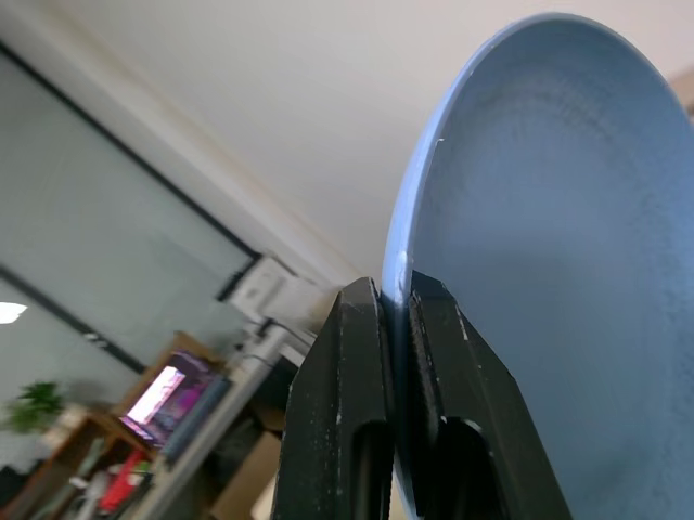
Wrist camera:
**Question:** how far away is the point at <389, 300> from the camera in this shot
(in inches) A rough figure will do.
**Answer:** 3 in.

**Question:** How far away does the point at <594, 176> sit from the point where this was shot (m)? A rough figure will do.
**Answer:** 0.17 m.

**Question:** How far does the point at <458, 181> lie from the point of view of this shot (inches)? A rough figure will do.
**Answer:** 5 in.

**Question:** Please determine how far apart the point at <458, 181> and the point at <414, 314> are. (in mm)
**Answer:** 59 mm.

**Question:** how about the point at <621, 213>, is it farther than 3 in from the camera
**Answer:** Yes.

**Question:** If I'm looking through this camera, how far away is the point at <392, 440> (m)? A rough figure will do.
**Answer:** 0.06 m.

